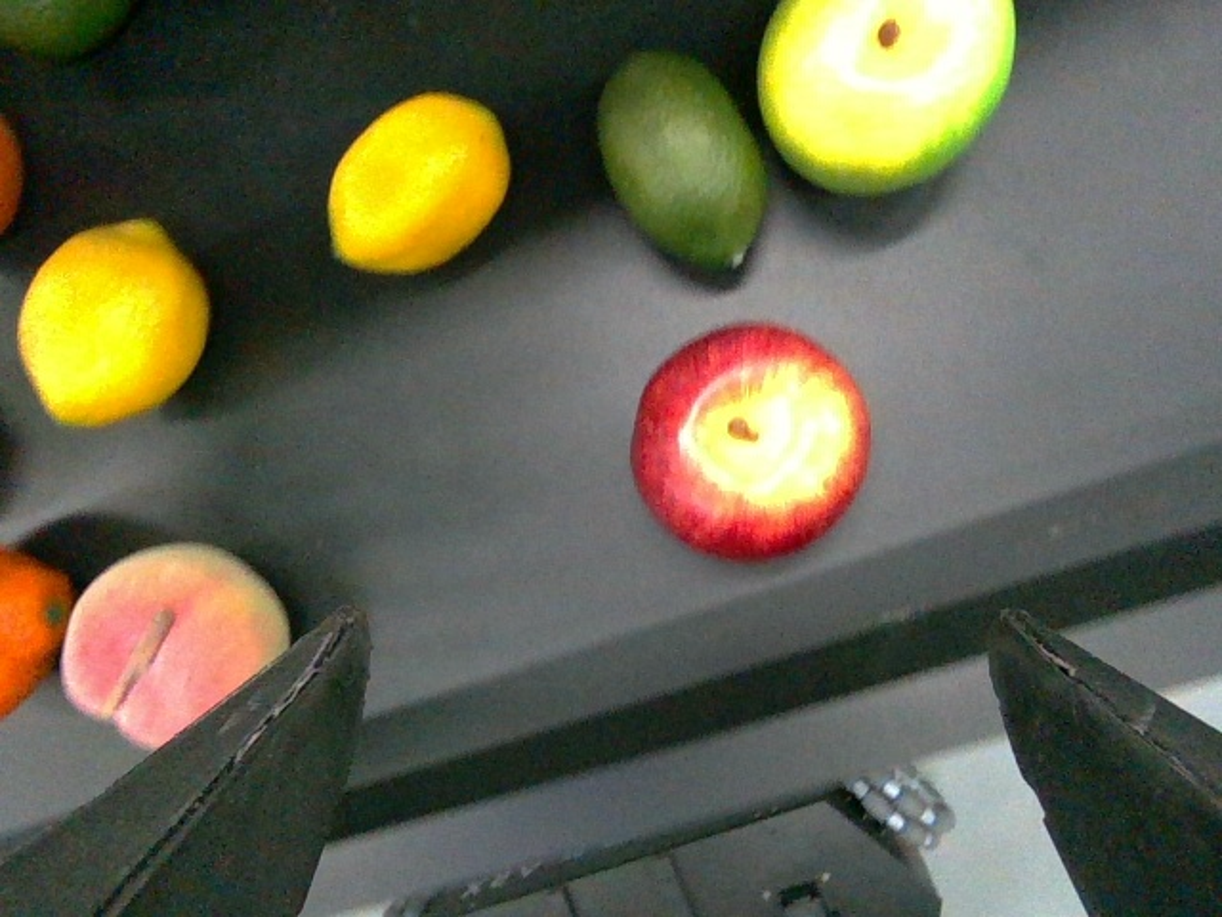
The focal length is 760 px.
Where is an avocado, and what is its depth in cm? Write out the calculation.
Pixel: (682, 157)
Opposite edges: (625, 64), (741, 263)
Span in the image = sqrt((741 - 625)^2 + (263 - 64)^2) = 230 px
Real span: about 8.7 cm
Depth = focal length * real span / span in the image = 760 * 8.7 / 230 = 28.7 cm
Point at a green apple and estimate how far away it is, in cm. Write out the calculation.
Pixel: (884, 86)
Opposite edges: (758, 99), (1001, 99)
Span in the image = 1001 - 758 = 243 px
Real span: about 8.1 cm
Depth = focal length * real span / span in the image = 760 * 8.1 / 243 = 25.3 cm
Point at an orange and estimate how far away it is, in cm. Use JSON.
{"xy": [23, 612], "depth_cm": 33.4}
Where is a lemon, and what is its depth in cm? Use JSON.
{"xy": [111, 319], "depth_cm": 31.5}
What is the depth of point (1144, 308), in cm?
28.6
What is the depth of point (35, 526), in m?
0.375
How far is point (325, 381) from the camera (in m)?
0.353
